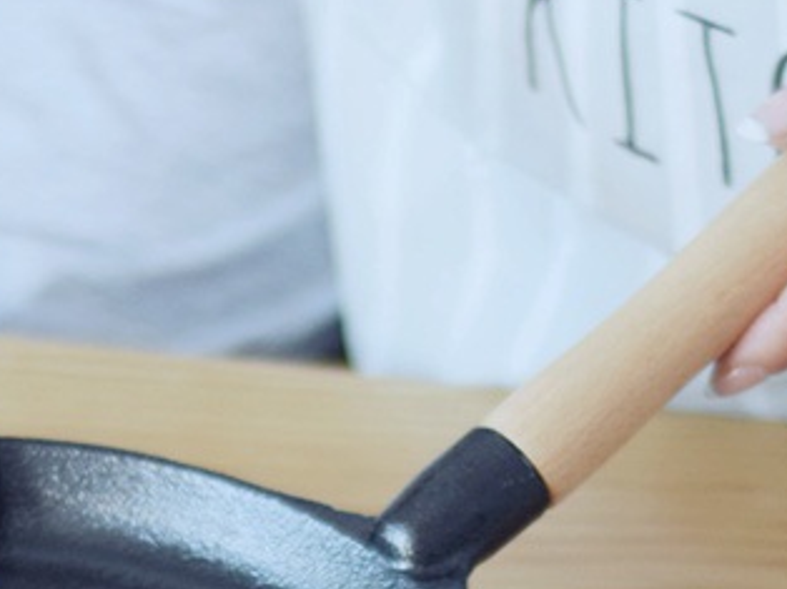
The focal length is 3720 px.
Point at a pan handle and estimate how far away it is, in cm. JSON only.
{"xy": [632, 362], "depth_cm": 85.3}
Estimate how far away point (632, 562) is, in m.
1.00
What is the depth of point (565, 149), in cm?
111.3
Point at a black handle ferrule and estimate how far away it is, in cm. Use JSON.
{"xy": [462, 507], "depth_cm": 84.3}
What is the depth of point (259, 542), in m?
0.90
